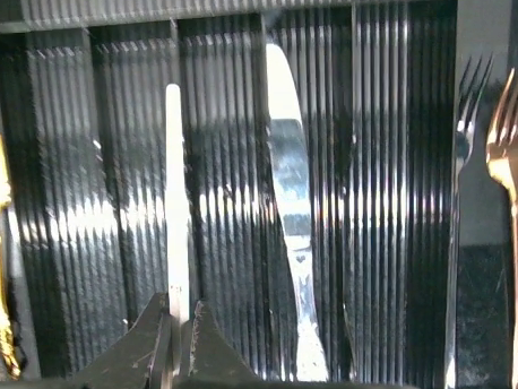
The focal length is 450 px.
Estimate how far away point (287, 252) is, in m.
0.260
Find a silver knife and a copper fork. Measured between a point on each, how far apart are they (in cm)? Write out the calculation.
Silver knife: at (287, 144), depth ≈ 24.8 cm
Copper fork: at (509, 135), depth ≈ 24.4 cm
Gap in the image plane ≈ 12.3 cm
Depth gap = 24.8 - 24.4 = 0.4 cm
Straight-line distance = √(gap in the image plane² + depth gap²) = √(12.3² + 0.4²) = 12.3 cm
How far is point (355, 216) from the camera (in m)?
0.256
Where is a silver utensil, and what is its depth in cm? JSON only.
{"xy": [474, 81], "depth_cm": 23.9}
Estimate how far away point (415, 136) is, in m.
0.247
